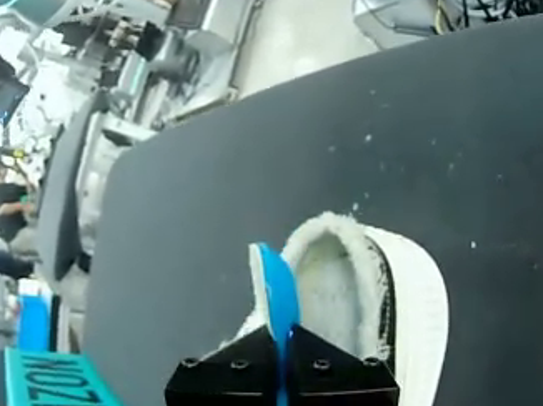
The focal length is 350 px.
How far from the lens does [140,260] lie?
0.413 metres

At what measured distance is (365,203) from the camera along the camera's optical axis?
0.198 meters

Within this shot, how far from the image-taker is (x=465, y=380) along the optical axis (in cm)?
12.9

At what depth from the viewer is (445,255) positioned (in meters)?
0.155

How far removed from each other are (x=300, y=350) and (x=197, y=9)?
199.9cm

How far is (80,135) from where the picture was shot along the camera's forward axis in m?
1.162

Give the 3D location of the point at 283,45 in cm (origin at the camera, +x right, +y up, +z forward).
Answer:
(5.8, 76.7, 159.6)

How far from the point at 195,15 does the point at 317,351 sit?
196.9 centimetres

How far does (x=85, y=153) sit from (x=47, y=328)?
27.23 inches

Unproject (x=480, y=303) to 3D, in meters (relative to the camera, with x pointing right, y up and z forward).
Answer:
(0.095, -0.046, 0.135)

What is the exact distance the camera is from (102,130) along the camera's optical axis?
3.876 ft

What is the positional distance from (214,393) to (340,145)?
18.0 cm

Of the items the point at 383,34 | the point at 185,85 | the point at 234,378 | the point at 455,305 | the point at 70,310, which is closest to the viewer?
the point at 234,378

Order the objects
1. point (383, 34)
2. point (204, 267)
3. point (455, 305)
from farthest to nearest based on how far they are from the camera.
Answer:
point (383, 34) → point (204, 267) → point (455, 305)

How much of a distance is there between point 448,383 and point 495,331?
0.033m

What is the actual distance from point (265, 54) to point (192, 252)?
159.1 centimetres

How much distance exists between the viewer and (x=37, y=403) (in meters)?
0.306

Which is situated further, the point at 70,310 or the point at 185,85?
the point at 185,85

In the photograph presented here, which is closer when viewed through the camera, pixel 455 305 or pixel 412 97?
pixel 455 305

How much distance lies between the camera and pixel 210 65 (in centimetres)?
193.9

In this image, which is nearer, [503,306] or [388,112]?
[503,306]

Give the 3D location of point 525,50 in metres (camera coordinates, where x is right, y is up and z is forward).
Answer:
(0.134, 0.081, 0.138)

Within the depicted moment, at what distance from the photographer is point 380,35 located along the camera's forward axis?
88.2 cm
